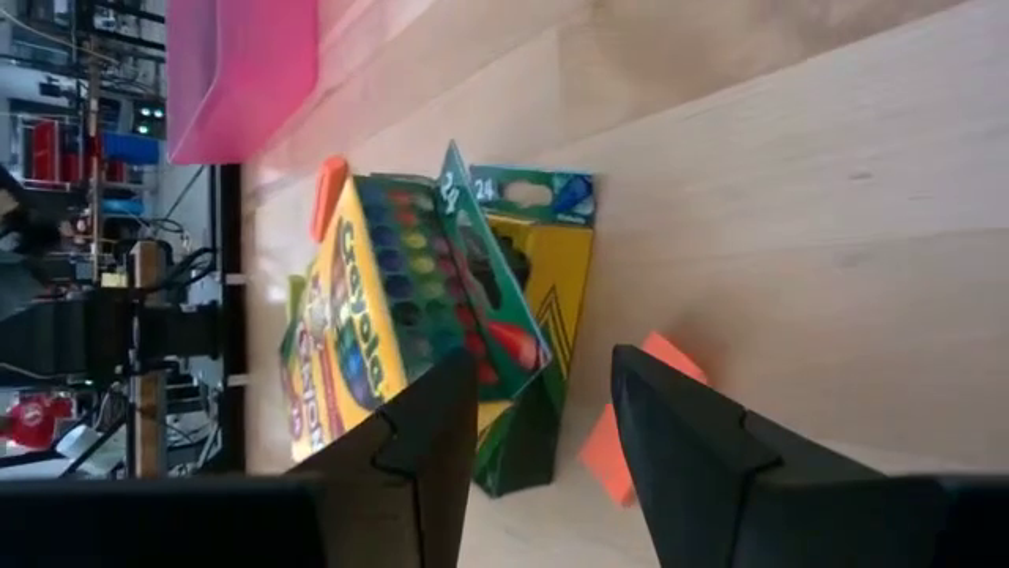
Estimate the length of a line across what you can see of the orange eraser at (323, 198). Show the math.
True size: about 5.7 cm
Edges: (310, 232), (339, 157)
Apparent size = sqrt((339 - 310)^2 + (232 - 157)^2) = 80 px
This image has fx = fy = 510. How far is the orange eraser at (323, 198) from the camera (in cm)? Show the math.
Depth = focal length * true size / apparent size = 510 * 5.7 / 80 = 36.3 cm
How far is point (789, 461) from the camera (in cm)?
6.0
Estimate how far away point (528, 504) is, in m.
0.199
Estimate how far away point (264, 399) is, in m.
0.488
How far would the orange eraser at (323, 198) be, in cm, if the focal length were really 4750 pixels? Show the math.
Depth = focal length * true size / apparent size = 4750 * 5.7 / 80 = 338.4 cm
